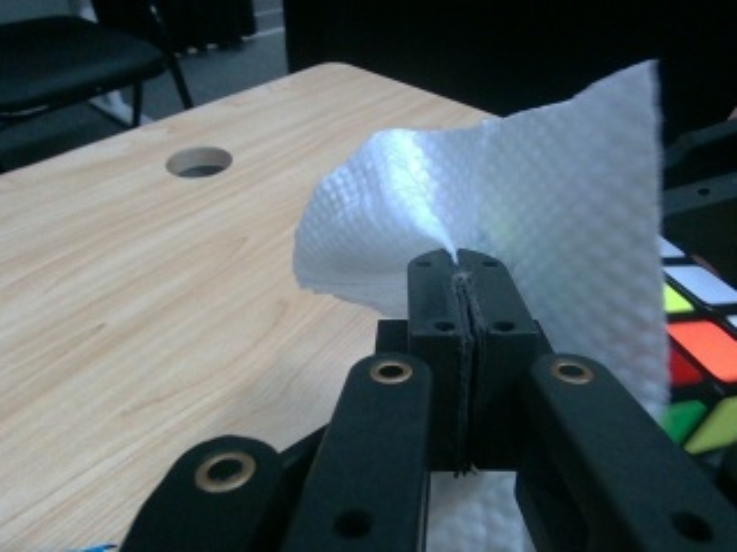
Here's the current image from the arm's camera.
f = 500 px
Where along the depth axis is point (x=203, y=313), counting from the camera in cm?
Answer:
28.2
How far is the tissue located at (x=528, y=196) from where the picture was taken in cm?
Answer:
10.5
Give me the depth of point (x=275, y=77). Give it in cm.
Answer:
202.1
